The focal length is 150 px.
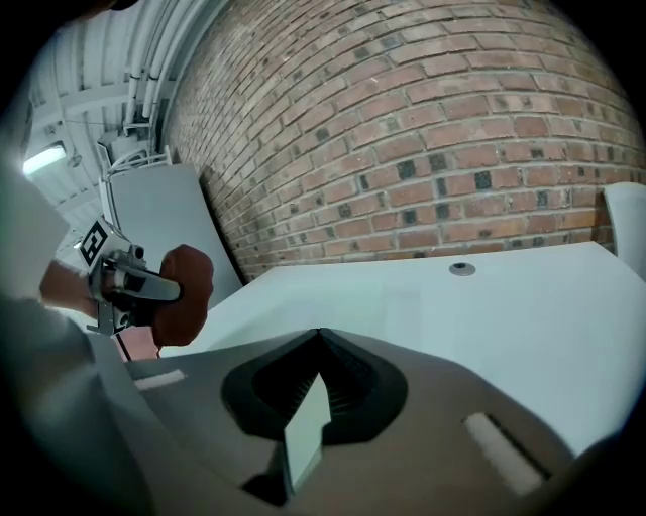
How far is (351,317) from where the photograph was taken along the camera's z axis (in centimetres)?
27.4

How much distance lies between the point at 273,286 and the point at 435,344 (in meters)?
0.499

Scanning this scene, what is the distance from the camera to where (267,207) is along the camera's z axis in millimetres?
604

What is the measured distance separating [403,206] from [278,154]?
0.446 metres

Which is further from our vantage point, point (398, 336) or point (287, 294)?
point (287, 294)

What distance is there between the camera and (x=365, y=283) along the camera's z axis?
362 millimetres

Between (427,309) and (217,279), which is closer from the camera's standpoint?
(427,309)

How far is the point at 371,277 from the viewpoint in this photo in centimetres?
37.6

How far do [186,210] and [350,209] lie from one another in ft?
2.867

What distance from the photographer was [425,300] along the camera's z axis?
0.239 m

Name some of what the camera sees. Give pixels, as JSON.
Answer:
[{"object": "brick wall", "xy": [454, 151]}]

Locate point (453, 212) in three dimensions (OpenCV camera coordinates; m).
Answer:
(0.320, -0.105, 0.297)

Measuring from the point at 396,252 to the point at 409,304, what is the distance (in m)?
0.205

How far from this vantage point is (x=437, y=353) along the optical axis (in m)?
0.149

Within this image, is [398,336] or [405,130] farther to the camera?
[405,130]

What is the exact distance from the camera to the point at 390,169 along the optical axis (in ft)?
1.099

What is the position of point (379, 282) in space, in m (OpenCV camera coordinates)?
(0.135, 0.066, 0.346)

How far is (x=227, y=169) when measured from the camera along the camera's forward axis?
0.643 metres
